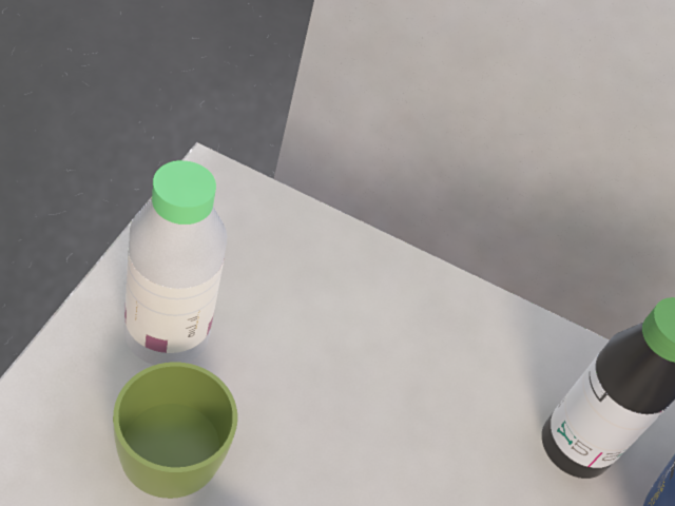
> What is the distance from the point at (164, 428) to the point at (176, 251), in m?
0.106
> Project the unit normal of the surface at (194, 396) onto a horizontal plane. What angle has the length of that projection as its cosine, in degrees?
7
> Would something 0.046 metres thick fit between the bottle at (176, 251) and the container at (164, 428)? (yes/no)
no
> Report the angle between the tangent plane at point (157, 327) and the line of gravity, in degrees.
0
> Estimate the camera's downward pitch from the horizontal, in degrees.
50
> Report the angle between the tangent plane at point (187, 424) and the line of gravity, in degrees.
90
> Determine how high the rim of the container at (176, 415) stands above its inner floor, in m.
0.034
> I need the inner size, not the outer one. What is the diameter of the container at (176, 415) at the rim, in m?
0.057
